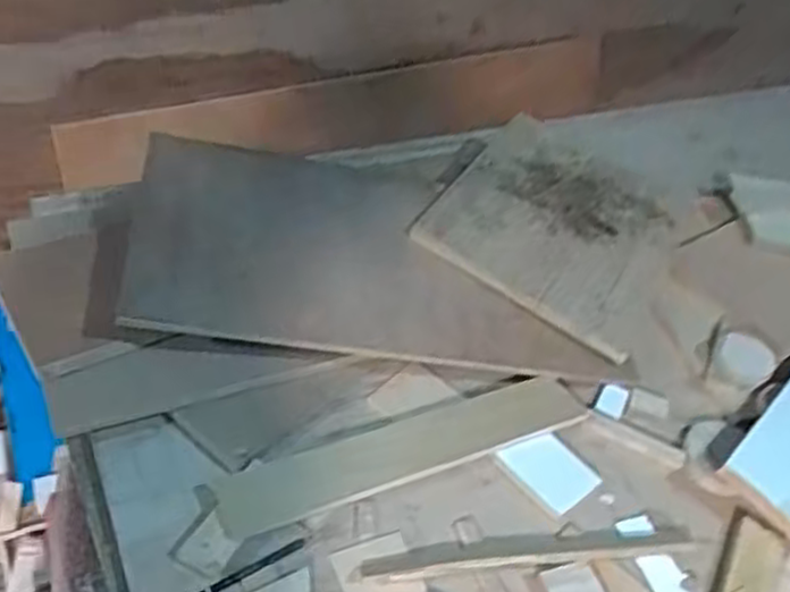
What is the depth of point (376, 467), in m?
0.800
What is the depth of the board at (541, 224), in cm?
102.6
